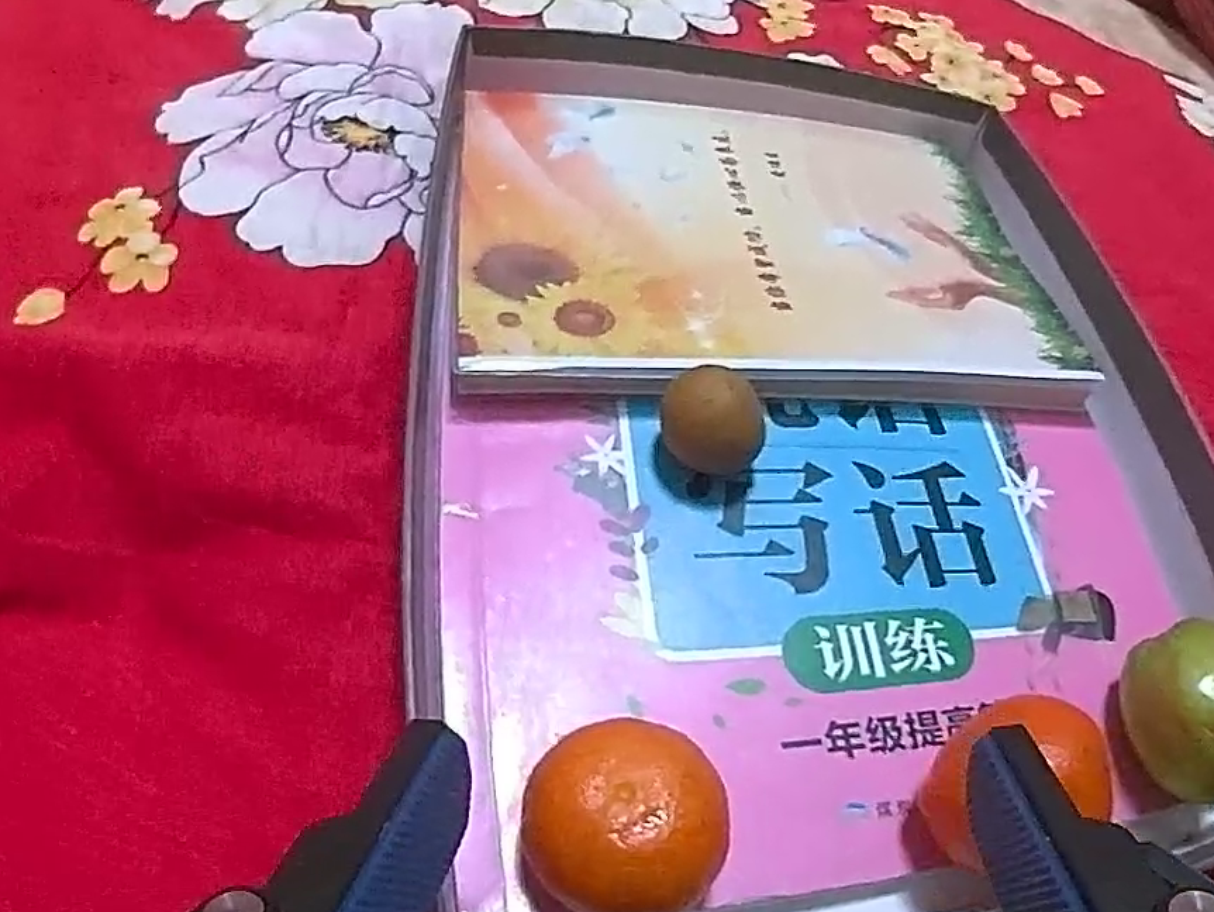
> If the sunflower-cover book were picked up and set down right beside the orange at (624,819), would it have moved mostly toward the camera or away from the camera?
toward the camera
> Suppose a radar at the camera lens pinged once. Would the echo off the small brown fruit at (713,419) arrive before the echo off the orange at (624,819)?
no
